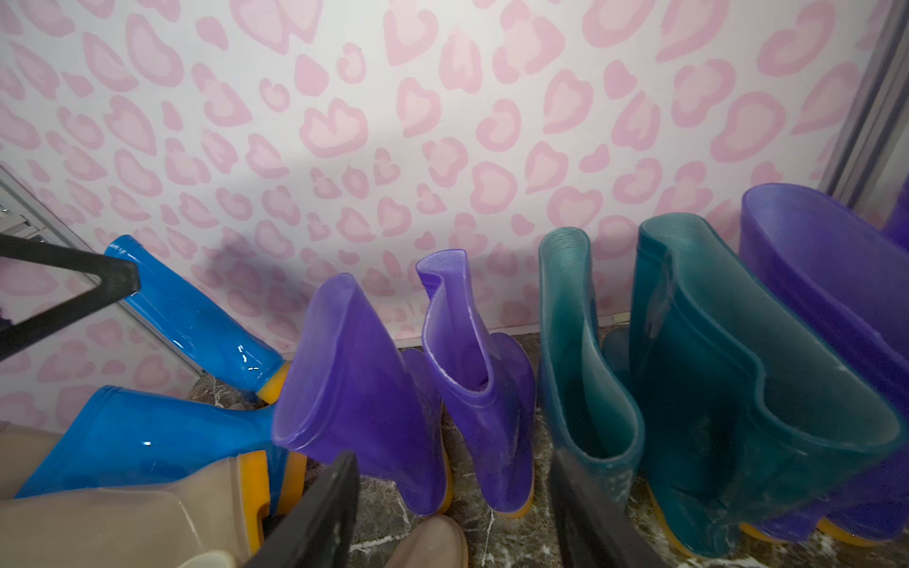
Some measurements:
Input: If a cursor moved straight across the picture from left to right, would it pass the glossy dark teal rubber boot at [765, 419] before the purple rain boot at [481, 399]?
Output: no
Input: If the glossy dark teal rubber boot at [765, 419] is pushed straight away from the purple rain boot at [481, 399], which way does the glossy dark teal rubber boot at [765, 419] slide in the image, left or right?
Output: right
